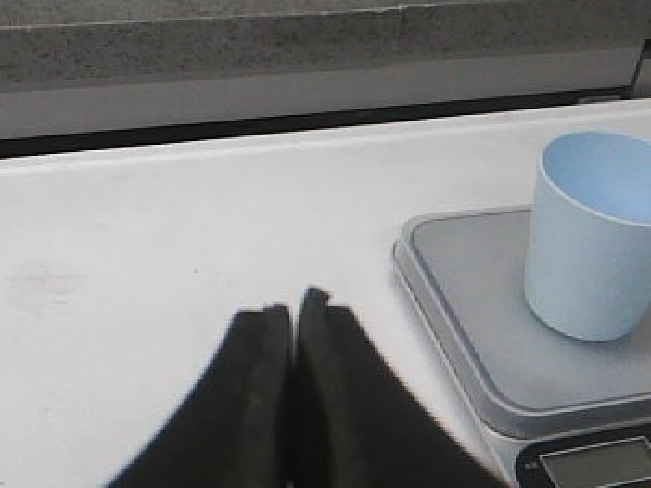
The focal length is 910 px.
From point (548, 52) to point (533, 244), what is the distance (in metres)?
0.280

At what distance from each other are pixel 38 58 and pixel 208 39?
4.21 inches

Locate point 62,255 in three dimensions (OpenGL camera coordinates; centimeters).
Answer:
(-15.2, -0.6, -52.4)

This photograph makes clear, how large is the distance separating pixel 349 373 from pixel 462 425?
364 millimetres

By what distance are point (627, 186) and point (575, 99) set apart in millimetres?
286

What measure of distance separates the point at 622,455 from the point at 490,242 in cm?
13.3

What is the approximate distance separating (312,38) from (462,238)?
0.590 ft

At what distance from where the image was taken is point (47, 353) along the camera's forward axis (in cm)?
46.5

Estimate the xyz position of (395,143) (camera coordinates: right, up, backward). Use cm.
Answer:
(5.1, 7.2, -65.1)

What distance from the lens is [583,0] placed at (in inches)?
25.53

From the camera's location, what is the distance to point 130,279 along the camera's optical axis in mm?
514

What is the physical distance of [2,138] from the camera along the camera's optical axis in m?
0.591

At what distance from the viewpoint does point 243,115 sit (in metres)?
0.637

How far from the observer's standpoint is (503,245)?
512 mm

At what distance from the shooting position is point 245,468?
0.080 metres

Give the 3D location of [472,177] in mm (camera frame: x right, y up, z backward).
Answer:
(100, 46, -626)

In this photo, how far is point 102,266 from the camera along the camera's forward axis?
20.47 inches

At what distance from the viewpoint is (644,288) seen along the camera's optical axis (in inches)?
16.95

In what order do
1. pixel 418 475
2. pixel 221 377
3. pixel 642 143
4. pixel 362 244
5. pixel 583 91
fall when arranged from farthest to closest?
pixel 583 91, pixel 362 244, pixel 642 143, pixel 221 377, pixel 418 475

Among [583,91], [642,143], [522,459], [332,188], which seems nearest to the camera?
[522,459]

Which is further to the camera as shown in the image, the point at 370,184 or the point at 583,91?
the point at 583,91

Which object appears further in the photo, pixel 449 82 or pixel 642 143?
pixel 449 82

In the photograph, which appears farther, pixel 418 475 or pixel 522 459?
pixel 522 459
